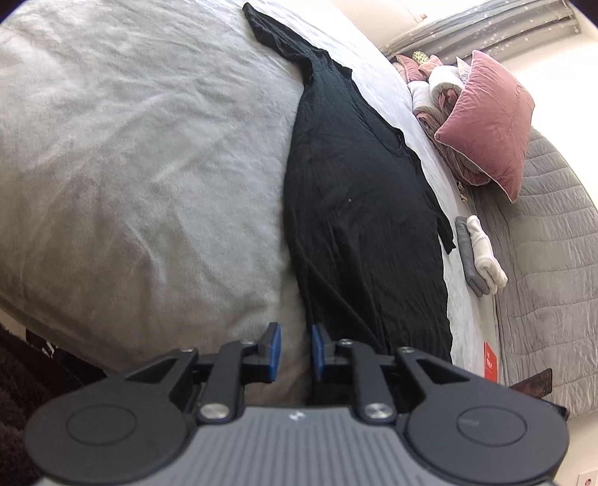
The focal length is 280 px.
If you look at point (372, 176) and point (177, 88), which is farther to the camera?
point (372, 176)

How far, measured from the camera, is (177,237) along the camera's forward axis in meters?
0.134

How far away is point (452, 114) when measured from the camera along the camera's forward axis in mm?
839

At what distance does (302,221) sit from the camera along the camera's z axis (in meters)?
0.203

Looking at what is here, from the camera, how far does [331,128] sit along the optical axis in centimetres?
30.1

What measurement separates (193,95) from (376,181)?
0.258 metres

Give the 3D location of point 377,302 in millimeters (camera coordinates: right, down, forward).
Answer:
(75, 36, 251)

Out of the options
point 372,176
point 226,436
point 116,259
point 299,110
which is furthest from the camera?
point 372,176

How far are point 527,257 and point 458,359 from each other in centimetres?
75.3

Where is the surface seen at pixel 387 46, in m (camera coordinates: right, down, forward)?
(0.772, -1.839, 1.745)

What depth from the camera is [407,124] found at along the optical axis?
2.334 feet

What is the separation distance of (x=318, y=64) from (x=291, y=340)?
1.368ft

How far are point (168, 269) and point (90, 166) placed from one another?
6.8cm

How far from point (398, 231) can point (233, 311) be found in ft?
0.886

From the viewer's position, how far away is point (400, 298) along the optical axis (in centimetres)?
29.0

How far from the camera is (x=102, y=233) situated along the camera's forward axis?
0.351ft

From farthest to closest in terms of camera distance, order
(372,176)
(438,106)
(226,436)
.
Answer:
(438,106) > (372,176) > (226,436)

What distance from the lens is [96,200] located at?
106mm

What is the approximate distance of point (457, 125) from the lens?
0.818 metres

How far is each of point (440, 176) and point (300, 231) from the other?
30.80 inches

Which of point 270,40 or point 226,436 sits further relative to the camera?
point 270,40

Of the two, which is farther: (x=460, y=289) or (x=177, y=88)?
(x=460, y=289)

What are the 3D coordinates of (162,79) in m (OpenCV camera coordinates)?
(-0.097, -0.133, 0.152)
